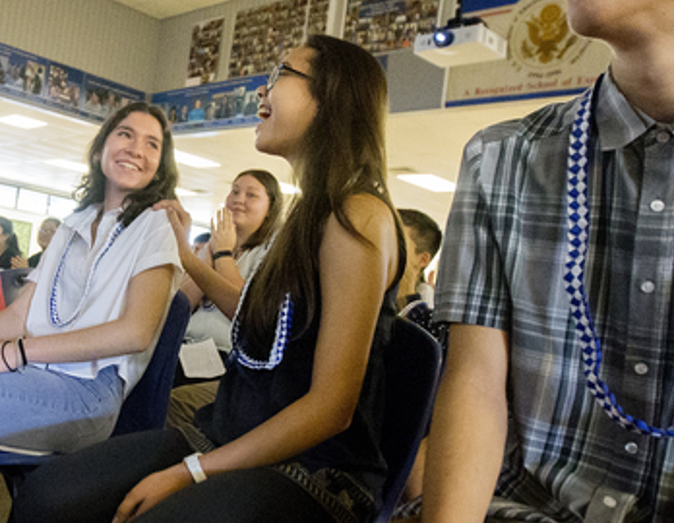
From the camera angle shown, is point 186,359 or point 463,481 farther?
point 186,359

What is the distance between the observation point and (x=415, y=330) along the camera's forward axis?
133 cm

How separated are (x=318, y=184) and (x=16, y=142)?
10.9 meters

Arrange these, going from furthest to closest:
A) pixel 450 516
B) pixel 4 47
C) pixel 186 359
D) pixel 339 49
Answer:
1. pixel 4 47
2. pixel 186 359
3. pixel 339 49
4. pixel 450 516

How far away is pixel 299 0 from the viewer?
728cm

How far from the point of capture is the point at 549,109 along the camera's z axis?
1.07 meters

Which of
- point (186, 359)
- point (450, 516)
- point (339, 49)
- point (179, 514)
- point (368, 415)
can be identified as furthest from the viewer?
point (186, 359)

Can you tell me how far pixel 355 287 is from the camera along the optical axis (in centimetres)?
129

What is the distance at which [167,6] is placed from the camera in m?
8.38

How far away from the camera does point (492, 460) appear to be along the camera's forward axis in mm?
912

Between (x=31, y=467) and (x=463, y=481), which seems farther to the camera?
(x=31, y=467)

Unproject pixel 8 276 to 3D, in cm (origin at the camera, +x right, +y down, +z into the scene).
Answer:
(-142, 6, 312)

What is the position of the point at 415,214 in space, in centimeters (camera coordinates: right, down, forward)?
(34, -21, 339)

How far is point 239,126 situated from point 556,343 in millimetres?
7031

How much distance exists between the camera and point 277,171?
10334 millimetres

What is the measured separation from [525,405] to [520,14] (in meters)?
5.54

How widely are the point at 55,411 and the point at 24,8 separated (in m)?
7.24

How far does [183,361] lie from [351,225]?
1702 mm

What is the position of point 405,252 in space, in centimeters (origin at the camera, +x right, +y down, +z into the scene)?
(13, -2, 147)

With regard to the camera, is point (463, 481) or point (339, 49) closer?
point (463, 481)

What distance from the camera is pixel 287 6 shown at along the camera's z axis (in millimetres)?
7364

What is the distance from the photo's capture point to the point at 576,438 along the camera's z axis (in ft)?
2.97

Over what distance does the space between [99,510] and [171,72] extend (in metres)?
7.98
